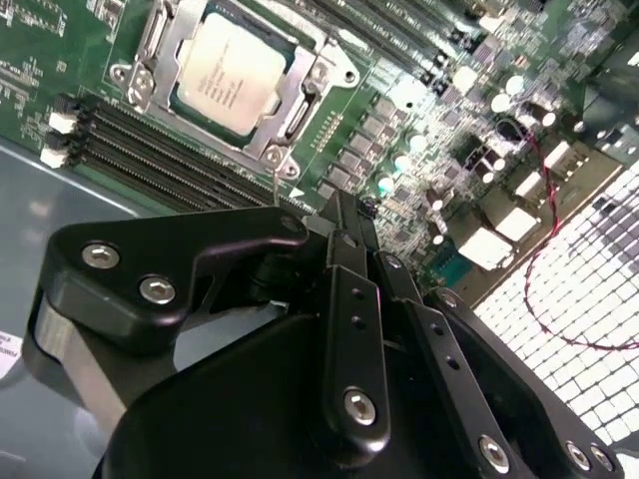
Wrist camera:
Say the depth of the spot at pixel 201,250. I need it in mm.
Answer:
84 mm
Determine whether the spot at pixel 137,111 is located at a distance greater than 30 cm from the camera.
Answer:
No
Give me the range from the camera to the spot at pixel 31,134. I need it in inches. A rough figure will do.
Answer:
8 in
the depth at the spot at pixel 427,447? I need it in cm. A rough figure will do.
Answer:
7 cm
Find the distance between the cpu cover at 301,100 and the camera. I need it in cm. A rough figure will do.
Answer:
19 cm
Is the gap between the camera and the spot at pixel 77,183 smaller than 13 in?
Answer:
Yes
